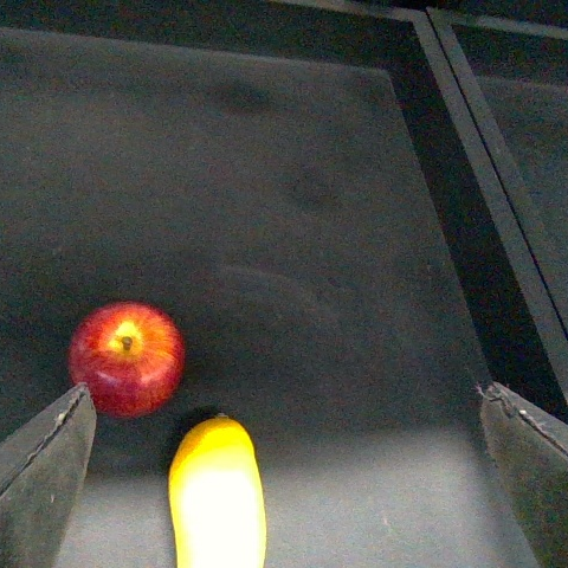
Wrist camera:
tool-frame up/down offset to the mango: Down by 18.0 cm.
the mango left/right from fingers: Left by 2.2 cm.
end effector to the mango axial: 10.6 cm.
